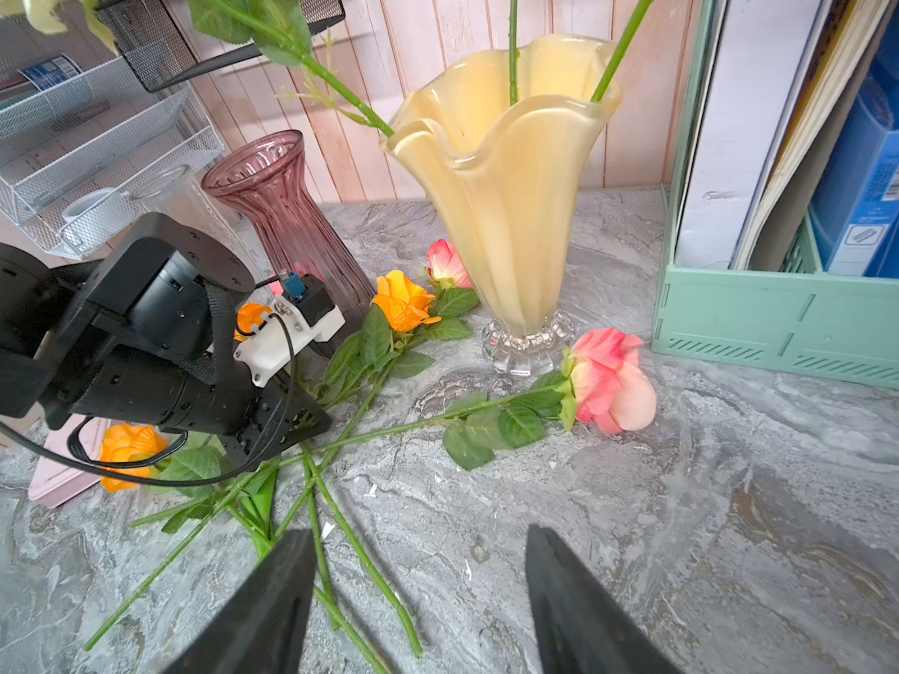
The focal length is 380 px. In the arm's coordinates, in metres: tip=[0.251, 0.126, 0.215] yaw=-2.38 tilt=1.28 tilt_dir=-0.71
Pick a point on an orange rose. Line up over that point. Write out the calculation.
Orange rose: pixel (401, 298)
Where the gripper would land: (525, 666)
Error right in the picture ≈ -0.069 m
Error up in the picture ≈ 0.271 m
Picture right, in the arm's axes = (cos(yaw), sin(yaw)) = (cos(-2.38), sin(-2.38)) = (-0.724, -0.690)
Picture up, in the arm's axes = (-sin(yaw), cos(yaw)) = (0.690, -0.724)
Move = error right · picture right + error up · picture up = -0.069 · (-0.724, -0.690) + 0.271 · (0.690, -0.724) = (0.237, -0.149) m
Goal = tip + move = (0.251, 0.126) + (0.237, -0.149) = (0.488, -0.023) m
Distance to move = √(0.237² + (-0.149)²) = 0.280 m
Already lined up (within 0.02 m)? 0.280 ≥ 0.02, so no
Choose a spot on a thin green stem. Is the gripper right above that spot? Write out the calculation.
Thin green stem: pixel (513, 85)
Where the gripper would land: (525, 666)
Error right in the picture ≈ 0.071 m (measured parallel to the ground, though from here the point appears left of the landing spot)
Error up in the picture ≈ 0.286 m
Picture right, in the arm's axes = (cos(yaw), sin(yaw)) = (cos(-2.38), sin(-2.38)) = (-0.724, -0.690)
Picture up, in the arm's axes = (-sin(yaw), cos(yaw)) = (0.690, -0.724)
Move = error right · picture right + error up · picture up = 0.071 · (-0.724, -0.690) + 0.286 · (0.690, -0.724) = (0.146, -0.256) m
Goal = tip + move = (0.251, 0.126) + (0.146, -0.256) = (0.397, -0.130) m
Distance to move = √(0.146² + (-0.256)²) = 0.295 m
Lined up (within 0.02 m)? 0.295 ≥ 0.02, so no
